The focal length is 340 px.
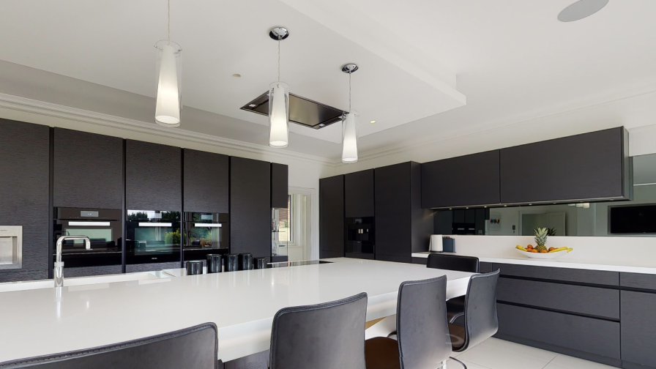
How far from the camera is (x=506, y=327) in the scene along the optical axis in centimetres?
336

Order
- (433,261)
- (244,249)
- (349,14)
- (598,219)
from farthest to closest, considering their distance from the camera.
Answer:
(244,249) → (598,219) → (433,261) → (349,14)

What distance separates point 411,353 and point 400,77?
5.33ft

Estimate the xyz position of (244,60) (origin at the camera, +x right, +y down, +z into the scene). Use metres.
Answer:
(-0.50, -0.74, 2.00)

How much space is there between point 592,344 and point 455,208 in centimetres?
193

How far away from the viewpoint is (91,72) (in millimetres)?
2076

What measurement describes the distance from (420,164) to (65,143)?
12.9ft

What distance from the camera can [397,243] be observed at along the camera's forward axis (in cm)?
441

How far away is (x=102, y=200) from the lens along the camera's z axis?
3182 mm

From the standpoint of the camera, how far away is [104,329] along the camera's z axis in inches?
35.0

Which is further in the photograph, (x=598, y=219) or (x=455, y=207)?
(x=455, y=207)

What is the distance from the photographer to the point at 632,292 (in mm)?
2695

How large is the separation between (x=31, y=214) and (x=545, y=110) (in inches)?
200

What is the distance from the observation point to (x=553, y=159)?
3361 millimetres

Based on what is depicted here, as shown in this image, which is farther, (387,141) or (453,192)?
(387,141)

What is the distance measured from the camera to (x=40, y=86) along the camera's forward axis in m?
2.99

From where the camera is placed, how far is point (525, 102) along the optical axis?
11.4ft

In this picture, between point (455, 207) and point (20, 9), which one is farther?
point (455, 207)

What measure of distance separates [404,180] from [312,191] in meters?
1.93

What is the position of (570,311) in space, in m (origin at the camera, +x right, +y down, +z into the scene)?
(2.17, 1.13, 3.00)

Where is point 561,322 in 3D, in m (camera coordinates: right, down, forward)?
(2.12, 1.25, 3.03)

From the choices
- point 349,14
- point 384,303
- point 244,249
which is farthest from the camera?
point 244,249

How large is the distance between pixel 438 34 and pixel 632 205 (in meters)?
2.58
